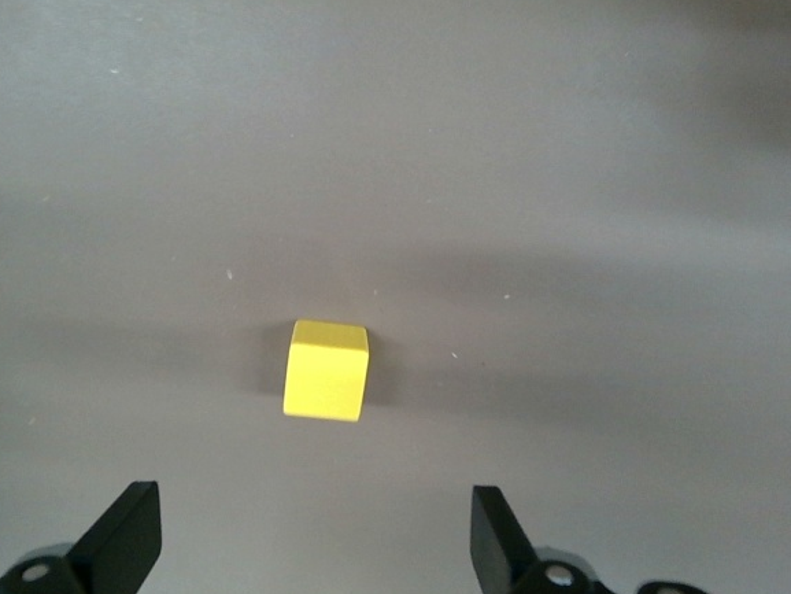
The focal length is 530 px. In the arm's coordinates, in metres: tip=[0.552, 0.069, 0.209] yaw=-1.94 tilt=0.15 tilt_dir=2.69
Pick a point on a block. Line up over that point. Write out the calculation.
Block: at (326, 371)
Going straight down, the gripper lands at: (340, 309)
Gap right in the image ≈ -0.008 m
Gap up in the image ≈ -0.027 m
Image right, in the arm's axes = (cos(yaw), sin(yaw)) = (cos(-1.94), sin(-1.94)) = (-0.361, -0.933)
Image up, in the arm's axes = (-sin(yaw), cos(yaw)) = (0.933, -0.361)
Move = gap right × image right + gap up × image up = -0.008 × (-0.361, -0.933) + (-0.027) × (0.933, -0.361) = (-0.022, 0.017) m
Target = tip + move = (0.552, 0.069) + (-0.022, 0.017) = (0.530, 0.086) m
Length of the move = √((-0.022)² + 0.017²) = 0.028 m
Lined up to begin with (within 0.02 m)? 0.028 ≥ 0.02, so no
